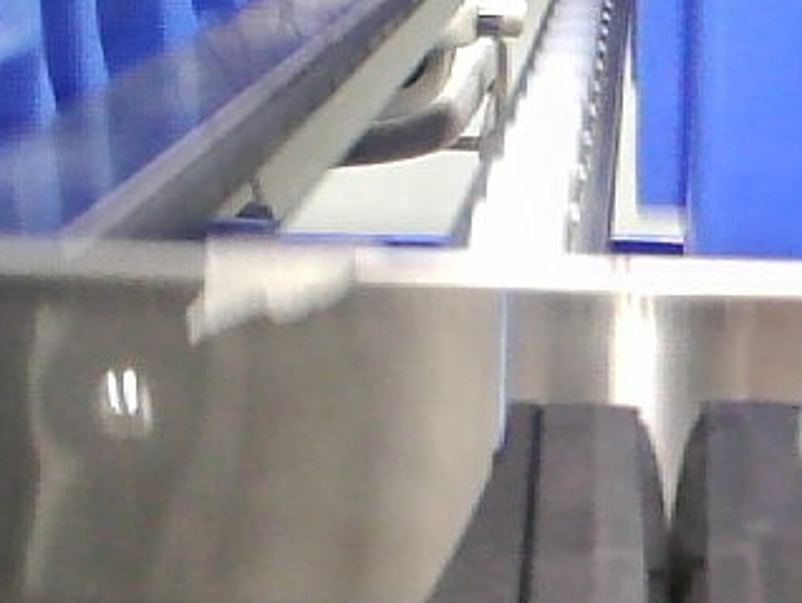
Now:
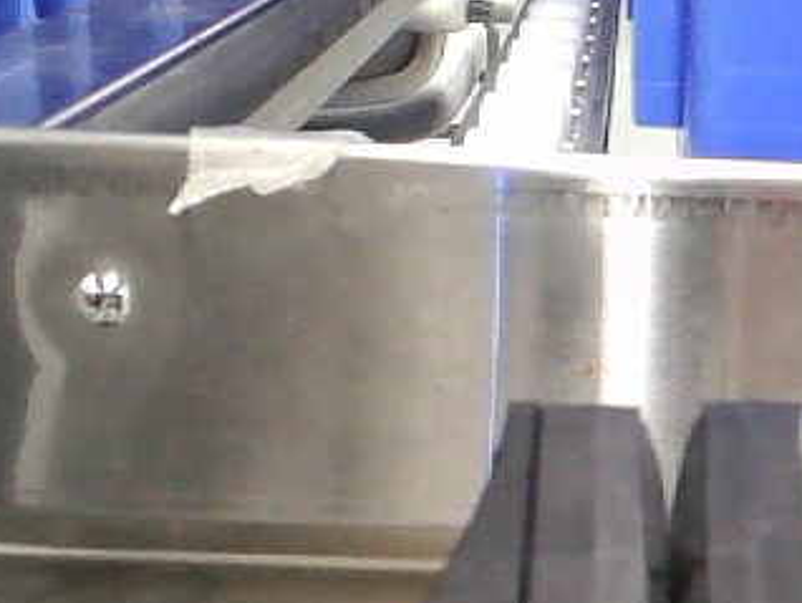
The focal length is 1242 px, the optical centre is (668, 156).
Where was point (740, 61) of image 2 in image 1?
[744, 140]
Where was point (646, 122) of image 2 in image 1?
[650, 201]
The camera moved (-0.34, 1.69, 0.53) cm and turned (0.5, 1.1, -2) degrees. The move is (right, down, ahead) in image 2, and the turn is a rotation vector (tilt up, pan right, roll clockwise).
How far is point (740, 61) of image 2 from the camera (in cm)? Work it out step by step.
In image 1: (744, 140)
Lens distortion: small
With the camera's turn undone = (744, 140) rotated by (-0.5, -1.1, 2) degrees = (720, 153)
Disparity in y = 153 - 61 = 92 px
Pixels from centre = 153 - 156 = -3 px
Depth = (focal length × move down - pixels from centre × move ahead) / disparity = (1242 × 1.69 - (-3) × 0.53) / 92 = (2098.98 - (-1.59)) / 92 = 2100.57 / 92 = 22.8 cm
